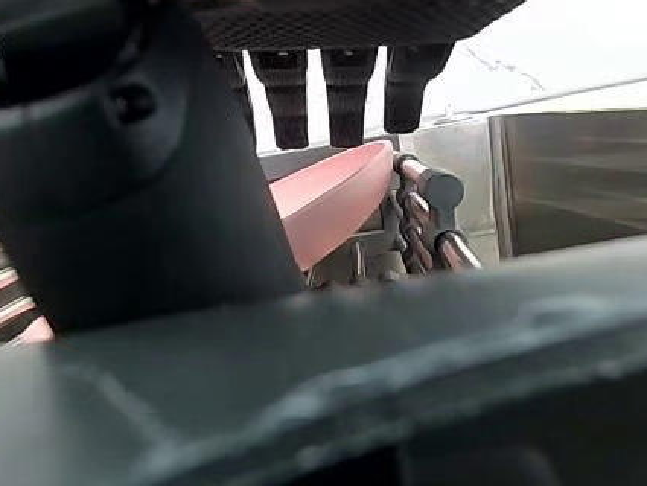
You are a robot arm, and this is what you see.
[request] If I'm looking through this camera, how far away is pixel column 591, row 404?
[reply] 1.9 inches
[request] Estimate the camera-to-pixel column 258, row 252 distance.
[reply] 2.5 inches
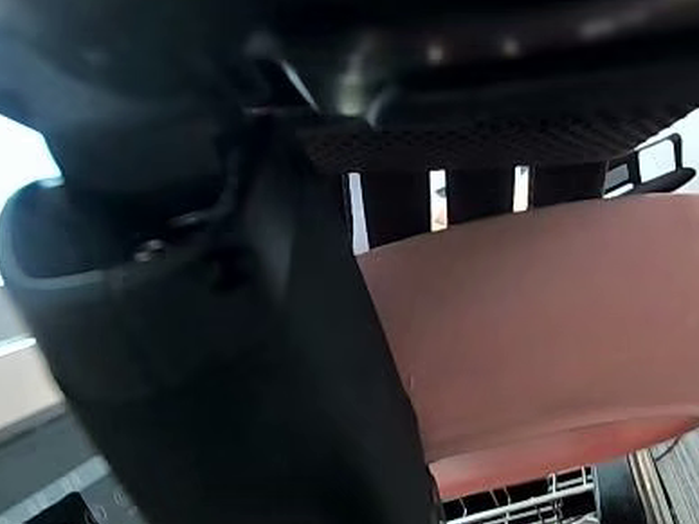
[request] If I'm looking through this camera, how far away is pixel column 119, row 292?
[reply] 2.2 inches
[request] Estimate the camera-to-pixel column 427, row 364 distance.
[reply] 3.4 inches
